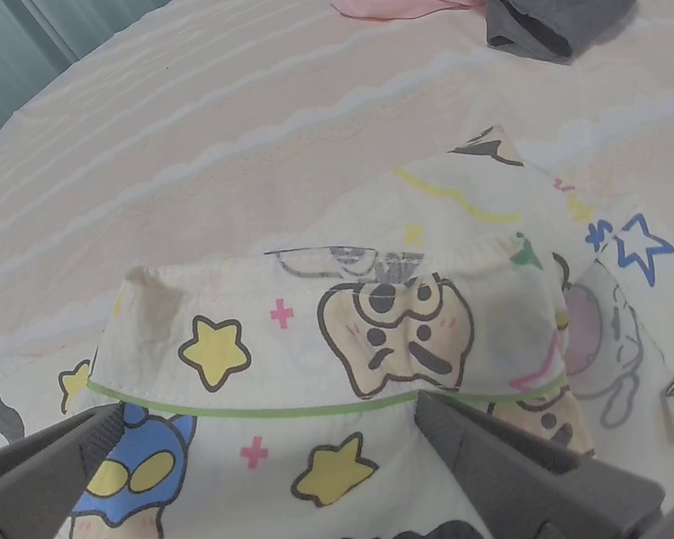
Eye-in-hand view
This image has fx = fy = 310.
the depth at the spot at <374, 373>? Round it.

about 8 cm

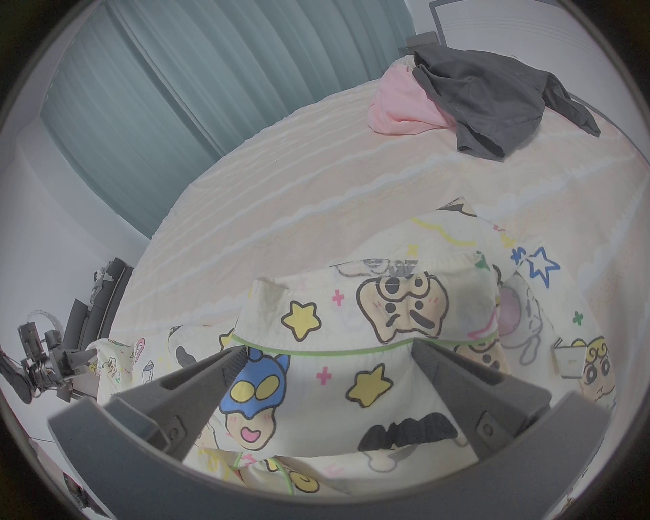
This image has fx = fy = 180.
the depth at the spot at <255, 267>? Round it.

about 16 cm

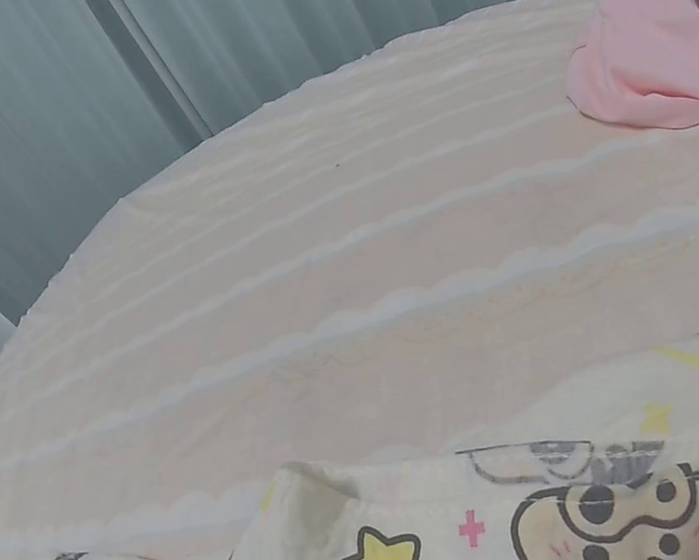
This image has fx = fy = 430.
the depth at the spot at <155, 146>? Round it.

about 151 cm

